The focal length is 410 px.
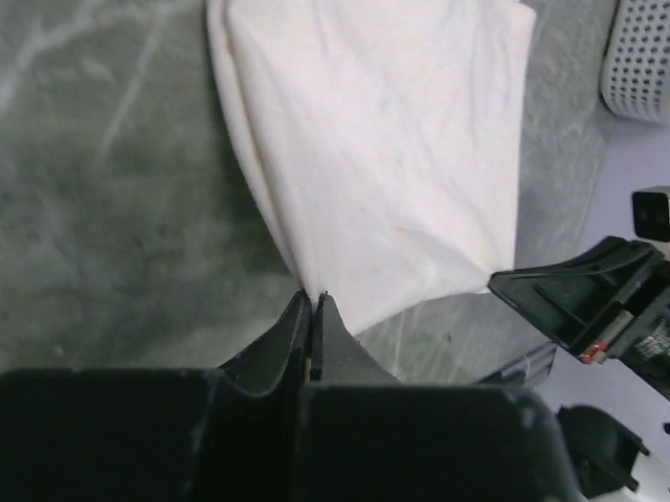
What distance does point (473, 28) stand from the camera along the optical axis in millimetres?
271

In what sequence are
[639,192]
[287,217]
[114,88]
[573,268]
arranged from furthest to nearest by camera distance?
[639,192]
[573,268]
[287,217]
[114,88]

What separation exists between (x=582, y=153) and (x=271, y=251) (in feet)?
1.757

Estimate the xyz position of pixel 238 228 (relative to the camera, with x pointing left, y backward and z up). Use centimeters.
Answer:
(4.4, -18.8, 1.2)

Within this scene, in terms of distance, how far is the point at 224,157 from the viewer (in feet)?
0.571

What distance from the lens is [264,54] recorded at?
0.535 ft

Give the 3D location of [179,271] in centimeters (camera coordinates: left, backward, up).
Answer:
(6.5, -17.2, -0.7)

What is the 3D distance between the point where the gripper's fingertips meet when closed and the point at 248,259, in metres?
0.061

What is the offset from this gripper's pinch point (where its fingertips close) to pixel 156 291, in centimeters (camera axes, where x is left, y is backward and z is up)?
(6.7, -1.8, 0.2)

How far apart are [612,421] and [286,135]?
1.630ft

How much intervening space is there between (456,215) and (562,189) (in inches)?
13.17

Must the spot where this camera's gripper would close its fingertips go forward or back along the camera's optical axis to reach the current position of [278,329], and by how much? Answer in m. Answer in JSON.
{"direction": "back", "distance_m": 0.044}

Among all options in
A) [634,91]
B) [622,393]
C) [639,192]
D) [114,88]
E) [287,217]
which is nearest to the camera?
[114,88]

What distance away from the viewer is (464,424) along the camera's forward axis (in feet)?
0.103

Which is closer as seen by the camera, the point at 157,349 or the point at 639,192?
the point at 157,349

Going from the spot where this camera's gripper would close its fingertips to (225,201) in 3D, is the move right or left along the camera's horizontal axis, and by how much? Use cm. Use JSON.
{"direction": "left", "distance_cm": 4.1}

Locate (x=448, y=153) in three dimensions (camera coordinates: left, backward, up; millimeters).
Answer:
(-78, -279, 69)

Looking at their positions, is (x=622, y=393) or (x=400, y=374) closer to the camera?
(x=400, y=374)

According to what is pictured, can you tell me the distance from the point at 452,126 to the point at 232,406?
0.273 metres

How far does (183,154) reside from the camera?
161mm

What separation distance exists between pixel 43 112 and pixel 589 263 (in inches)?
14.06

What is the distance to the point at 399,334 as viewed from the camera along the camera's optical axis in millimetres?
320

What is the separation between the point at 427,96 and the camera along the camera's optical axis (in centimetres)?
25.2

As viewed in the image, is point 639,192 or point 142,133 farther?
point 639,192

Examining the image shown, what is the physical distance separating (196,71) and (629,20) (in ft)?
1.888

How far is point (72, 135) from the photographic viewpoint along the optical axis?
0.434 ft

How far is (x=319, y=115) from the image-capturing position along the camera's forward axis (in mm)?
193
